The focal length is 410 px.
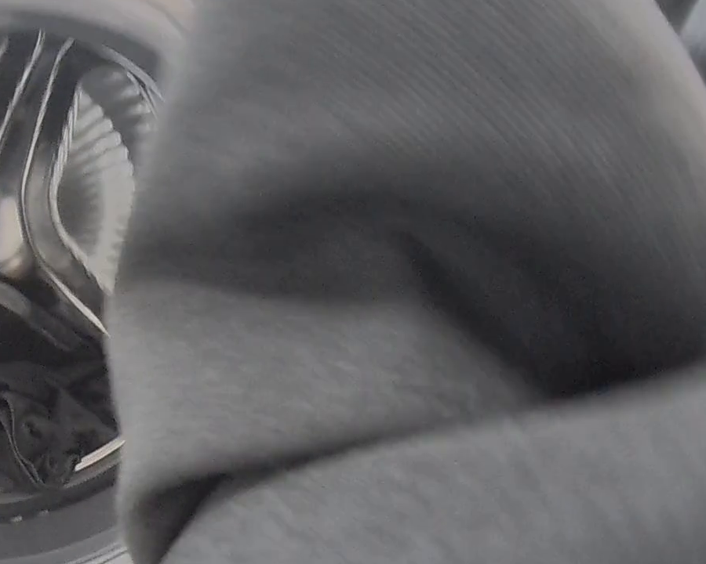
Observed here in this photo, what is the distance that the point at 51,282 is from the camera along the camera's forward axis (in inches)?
14.71

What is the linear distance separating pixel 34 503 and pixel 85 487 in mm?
41

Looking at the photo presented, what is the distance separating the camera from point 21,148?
1.033 ft

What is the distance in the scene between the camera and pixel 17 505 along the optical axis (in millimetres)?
190

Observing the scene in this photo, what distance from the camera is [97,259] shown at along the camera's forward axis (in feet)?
1.380

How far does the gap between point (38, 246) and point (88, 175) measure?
0.324 feet

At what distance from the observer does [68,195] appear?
0.374m

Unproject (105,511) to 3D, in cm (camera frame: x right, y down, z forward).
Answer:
(-16.6, 15.9, 21.7)

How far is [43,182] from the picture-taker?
344mm

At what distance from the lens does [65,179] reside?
1.206 feet

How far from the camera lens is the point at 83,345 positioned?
1.349 ft

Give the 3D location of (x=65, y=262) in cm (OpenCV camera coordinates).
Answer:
(-31.9, -3.2, 38.6)

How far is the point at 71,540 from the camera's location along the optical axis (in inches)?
7.20

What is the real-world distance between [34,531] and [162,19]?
311 mm

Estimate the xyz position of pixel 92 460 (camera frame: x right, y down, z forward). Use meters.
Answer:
(-0.201, 0.139, 0.254)
